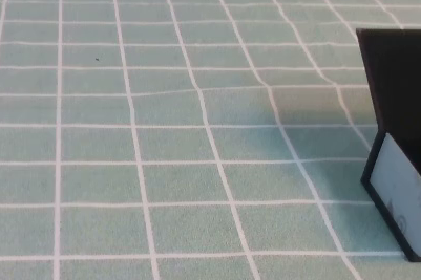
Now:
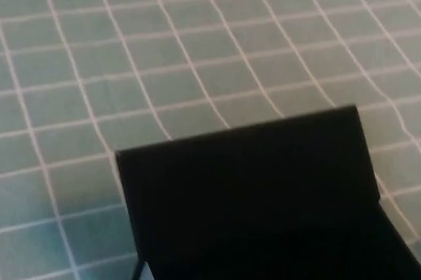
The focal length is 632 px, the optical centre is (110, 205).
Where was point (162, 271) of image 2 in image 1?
[408, 135]
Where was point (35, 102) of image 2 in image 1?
[258, 54]
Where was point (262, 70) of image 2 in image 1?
out of view
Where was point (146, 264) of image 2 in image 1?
[388, 136]
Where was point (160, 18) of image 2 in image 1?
[383, 17]
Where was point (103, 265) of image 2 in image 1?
[328, 162]
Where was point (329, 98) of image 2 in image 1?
out of view
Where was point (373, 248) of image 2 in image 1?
out of view
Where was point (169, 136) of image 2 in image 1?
hidden
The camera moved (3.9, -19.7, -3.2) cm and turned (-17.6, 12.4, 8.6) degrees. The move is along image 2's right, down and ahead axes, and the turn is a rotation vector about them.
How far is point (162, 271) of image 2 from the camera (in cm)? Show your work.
Match in image 1: (408, 135)
Lens distortion: small
Without the rotation = (408, 135) rotated by (17.6, -12.4, -8.6) degrees = (245, -98)
Shift in y = -98 - 271 = -369 px
Pixels from centre = -98 - 205 = -303 px
Depth = (focal length · move down - pixels from centre · move ahead) / shift = (632 · (-19.7) - (-303) · (-3.2)) / (-369) = (-12450.4 - 969.6) / (-369) = -13420 / (-369) = 36.4 cm
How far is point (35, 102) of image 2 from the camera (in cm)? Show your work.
Match in image 1: (258, 54)
Lens distortion: small
Without the rotation = (258, 54) rotated by (17.6, -12.4, -8.6) degrees = (86, -182)
Shift in y = -182 - 102 = -284 px
Pixels from centre = -182 - 205 = -387 px
Depth = (focal length · move down - pixels from centre · move ahead) / shift = (632 · (-19.7) - (-387) · (-3.2)) / (-284) = (-12450.4 - 1238.4) / (-284) = -13688.8 / (-284) = 48.2 cm
